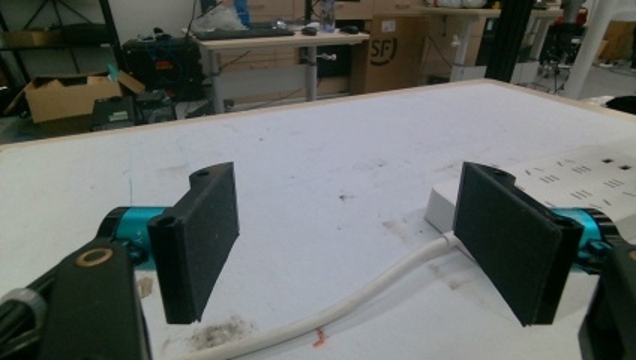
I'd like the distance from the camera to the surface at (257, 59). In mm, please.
Its depth is about 2282 millimetres.

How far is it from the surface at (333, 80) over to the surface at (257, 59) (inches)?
Just about 29.3 inches.

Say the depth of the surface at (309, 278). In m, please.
Somewhere near 0.213 metres.

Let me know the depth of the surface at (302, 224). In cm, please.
The surface at (302, 224) sits about 26.1 centimetres away.

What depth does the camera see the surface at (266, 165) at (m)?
It's about 0.345 metres away.

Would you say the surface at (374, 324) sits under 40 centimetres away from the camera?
yep

